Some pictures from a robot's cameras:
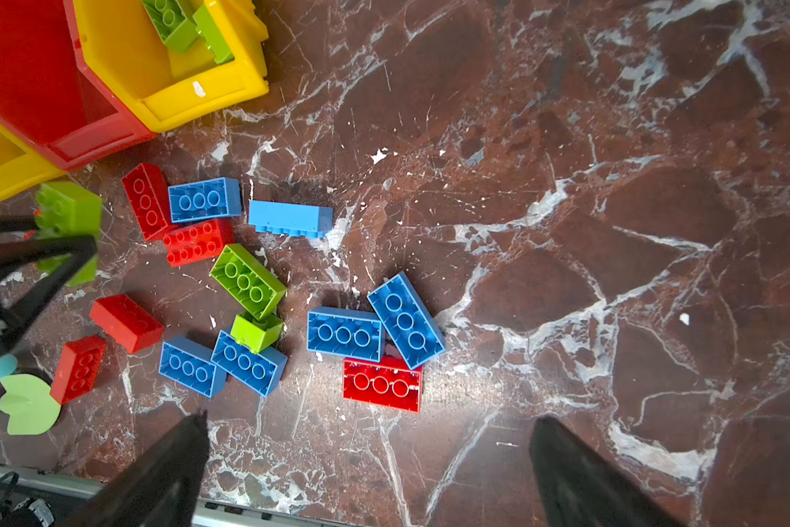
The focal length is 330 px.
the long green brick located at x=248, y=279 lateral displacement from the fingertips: Left: 103mm.
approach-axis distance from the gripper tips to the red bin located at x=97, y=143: 261mm.
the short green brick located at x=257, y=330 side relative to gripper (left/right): Left.
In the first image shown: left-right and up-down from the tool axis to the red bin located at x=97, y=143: Left: 249mm and up: 26mm.
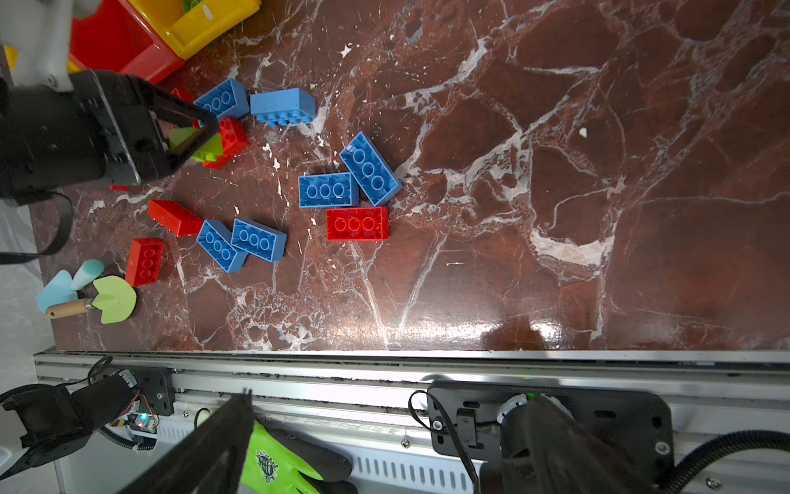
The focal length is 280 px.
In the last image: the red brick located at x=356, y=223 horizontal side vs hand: Left.
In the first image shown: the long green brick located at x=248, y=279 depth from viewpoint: 305mm.
